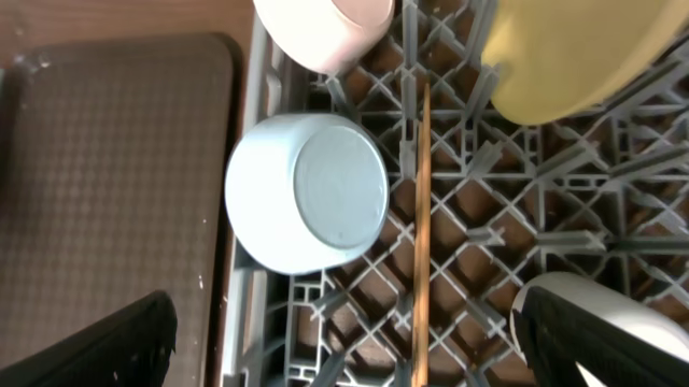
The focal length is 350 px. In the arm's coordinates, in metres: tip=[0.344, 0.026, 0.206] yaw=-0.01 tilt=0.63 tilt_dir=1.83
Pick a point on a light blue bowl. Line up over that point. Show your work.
Light blue bowl: pixel (313, 194)
Spot straight below the gripper: (390, 274)
Offset right in the picture: about -0.039 m
Offset up in the picture: about 0.054 m
Picture right, in the arm's axes = (cos(yaw), sin(yaw)) = (cos(-0.01), sin(-0.01)) = (1.000, -0.010)
Picture up, in the arm's axes = (-sin(yaw), cos(yaw)) = (0.010, 1.000)
Move = offset right * picture right + offset up * picture up = -0.039 * (1.000, -0.010) + 0.054 * (0.010, 1.000) = (-0.038, 0.054) m
Goal = tip + move = (0.344, 0.026) + (-0.038, 0.054) = (0.306, 0.080) m
Distance to move = sqrt((-0.038)^2 + 0.054^2) = 0.066 m
Lined up before moving (within 0.02 m)? 0.066 >= 0.02, so no
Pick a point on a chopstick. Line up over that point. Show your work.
Chopstick: pixel (422, 216)
Spot straight below the gripper: (390, 274)
Offset right in the picture: about 0.028 m
Offset up in the picture: about 0.047 m
Picture right, in the arm's axes = (cos(yaw), sin(yaw)) = (cos(-0.01), sin(-0.01)) = (1.000, -0.010)
Picture up, in the arm's axes = (-sin(yaw), cos(yaw)) = (0.010, 1.000)
Move = offset right * picture right + offset up * picture up = 0.028 * (1.000, -0.010) + 0.047 * (0.010, 1.000) = (0.028, 0.047) m
Goal = tip + move = (0.344, 0.026) + (0.028, 0.047) = (0.372, 0.073) m
Distance to move = sqrt(0.028^2 + 0.047^2) = 0.055 m
Lined up before moving (within 0.02 m)? 0.055 >= 0.02, so no
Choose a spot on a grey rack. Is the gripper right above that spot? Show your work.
Grey rack: pixel (484, 216)
Spot straight below the gripper: (390, 274)
Offset right in the picture: about 0.080 m
Offset up in the picture: about 0.049 m
Picture right, in the arm's axes = (cos(yaw), sin(yaw)) = (cos(-0.01), sin(-0.01)) = (1.000, -0.010)
Picture up, in the arm's axes = (-sin(yaw), cos(yaw)) = (0.010, 1.000)
Move = offset right * picture right + offset up * picture up = 0.080 * (1.000, -0.010) + 0.049 * (0.010, 1.000) = (0.080, 0.048) m
Goal = tip + move = (0.344, 0.026) + (0.080, 0.048) = (0.424, 0.074) m
Distance to move = sqrt(0.080^2 + 0.048^2) = 0.093 m
Lined up (within 0.02 m)? 0.093 >= 0.02, so no
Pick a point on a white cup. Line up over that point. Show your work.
White cup: pixel (581, 296)
Spot straight below the gripper: (390, 274)
Offset right in the picture: about 0.117 m
Offset up in the picture: about -0.007 m
Picture right, in the arm's axes = (cos(yaw), sin(yaw)) = (cos(-0.01), sin(-0.01)) = (1.000, -0.010)
Picture up, in the arm's axes = (-sin(yaw), cos(yaw)) = (0.010, 1.000)
Move = offset right * picture right + offset up * picture up = 0.117 * (1.000, -0.010) + (-0.007) * (0.010, 1.000) = (0.117, -0.008) m
Goal = tip + move = (0.344, 0.026) + (0.117, -0.008) = (0.461, 0.018) m
Distance to move = sqrt(0.117^2 + (-0.008)^2) = 0.117 m
Lined up before moving (within 0.02 m)? 0.117 >= 0.02, so no
